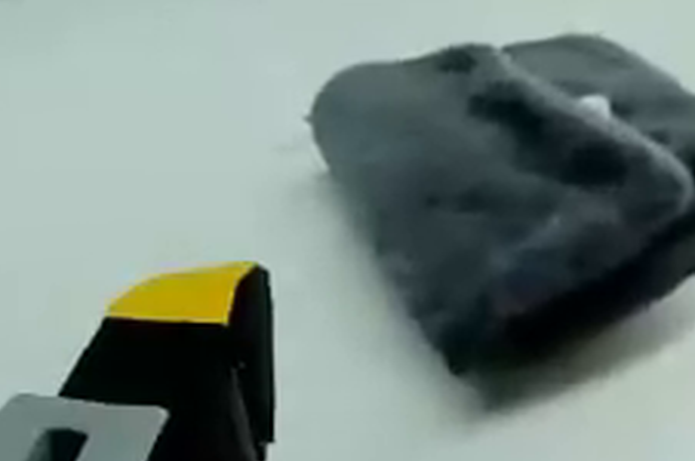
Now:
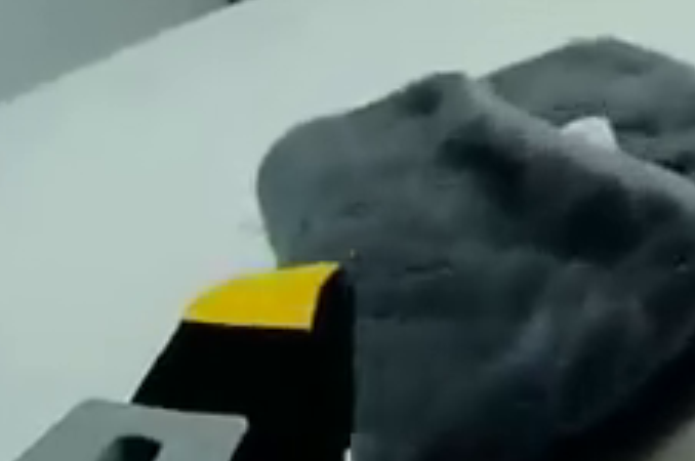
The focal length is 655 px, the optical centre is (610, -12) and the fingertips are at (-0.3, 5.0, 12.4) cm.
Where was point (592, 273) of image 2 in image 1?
[587, 196]
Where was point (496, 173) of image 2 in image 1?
[521, 122]
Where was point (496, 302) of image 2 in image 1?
[520, 205]
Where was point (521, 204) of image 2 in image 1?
[540, 145]
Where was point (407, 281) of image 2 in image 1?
[452, 187]
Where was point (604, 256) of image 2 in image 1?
[594, 187]
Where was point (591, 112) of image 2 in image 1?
[593, 91]
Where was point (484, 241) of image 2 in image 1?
[510, 166]
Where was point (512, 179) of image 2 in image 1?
[533, 128]
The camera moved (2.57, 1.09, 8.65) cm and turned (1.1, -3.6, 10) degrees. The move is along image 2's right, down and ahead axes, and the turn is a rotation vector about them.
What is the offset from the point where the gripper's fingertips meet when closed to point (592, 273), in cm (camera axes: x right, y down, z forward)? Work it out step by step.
Same point in image 1: (587, 196)
Lens distortion: large, but it has little effect on this depth
With the camera's turn undone = (587, 196) rotated by (-1.1, 3.6, -10) degrees = (666, 207)
Disparity in x = 666 − 592 = 74 px
Pixels from centre = 666 − 610 = 56 px
Depth = (focal length × move right − pixels from centre × move ahead) / disparity = (655 × 2.57 − 56 × 8.65) / 74 = (1683.35 − 484.4) / 74 = 1198.95 / 74 = 16.2 cm
Right of the camera ≈ -0.5 cm
Down from the camera ≈ 7.6 cm
From the fingertips = (right, down, depth) − fingertips = (-0.5, 7.6, 16.2) − (-0.3, 5.0, 12.4) = (-0.2, 2.6, 3.8) cm
Would the fingertips close on that exact spot? no
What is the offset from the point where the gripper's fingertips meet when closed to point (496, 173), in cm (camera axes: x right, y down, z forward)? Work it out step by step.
Same point in image 1: (521, 122)
Lens distortion: small
With the camera's turn undone = (521, 122) rotated by (-1.1, 3.6, -10) degrees = (588, 144)
Disparity in x = 588 − 496 = 92 px
Pixels from centre = 588 − 610 = -22 px
Depth = (focal length × move right − pixels from centre × move ahead) / disparity = (655 × 2.57 − (-22) × 8.65) / 92 = (1683.35 − (-190.3)) / 92 = 1873.65 / 92 = 20.4 cm
Right of the camera ≈ -3.7 cm
Down from the camera ≈ 6.0 cm
From the fingertips = (right, down, depth) − fingertips = (-3.7, 6.0, 20.4) − (-0.3, 5.0, 12.4) = (-3.4, 1.0, 8.0) cm
Would the fingertips close on that exact spot? no
